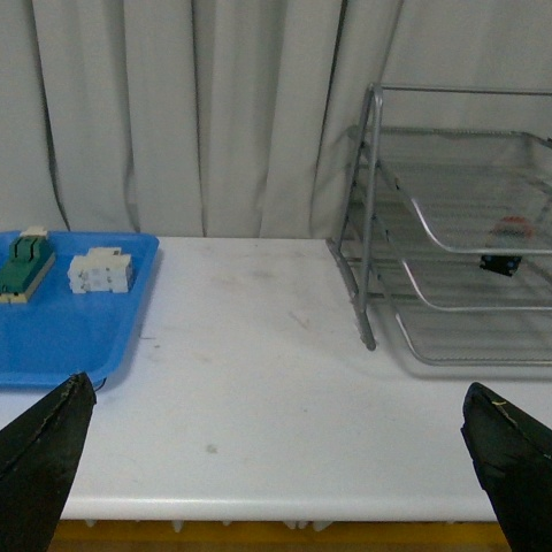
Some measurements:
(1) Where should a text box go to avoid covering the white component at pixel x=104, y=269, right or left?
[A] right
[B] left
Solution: A
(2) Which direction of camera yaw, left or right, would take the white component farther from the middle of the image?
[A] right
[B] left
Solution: A
